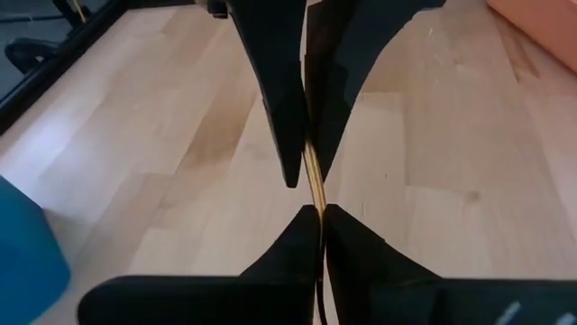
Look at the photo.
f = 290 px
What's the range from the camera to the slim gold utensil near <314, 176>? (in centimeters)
Roughly 11.4 centimeters.
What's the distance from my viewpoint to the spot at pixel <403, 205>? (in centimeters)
Close to 20.1 centimeters.
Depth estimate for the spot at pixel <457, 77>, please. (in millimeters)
Its depth is about 266 millimeters.
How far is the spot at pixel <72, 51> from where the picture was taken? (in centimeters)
The camera is 39.8 centimeters from the spot at pixel <72, 51>.
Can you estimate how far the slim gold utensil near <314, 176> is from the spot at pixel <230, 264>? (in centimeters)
Approximately 11.4 centimeters.
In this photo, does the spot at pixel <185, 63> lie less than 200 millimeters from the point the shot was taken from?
No
